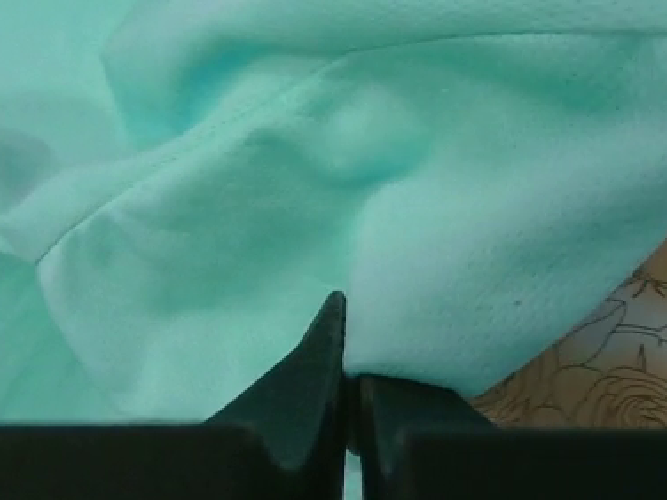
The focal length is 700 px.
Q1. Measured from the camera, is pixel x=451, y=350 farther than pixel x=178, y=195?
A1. Nope.

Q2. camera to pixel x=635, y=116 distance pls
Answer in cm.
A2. Roughly 10.4 cm from the viewpoint.

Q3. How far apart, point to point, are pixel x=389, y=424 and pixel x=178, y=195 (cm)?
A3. It's about 9.4 cm.

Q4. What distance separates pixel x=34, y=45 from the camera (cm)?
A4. Around 24.1 cm.

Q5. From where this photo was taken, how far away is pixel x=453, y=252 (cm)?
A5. It's about 11.0 cm away.

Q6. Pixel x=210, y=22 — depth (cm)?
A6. Roughly 14.7 cm.

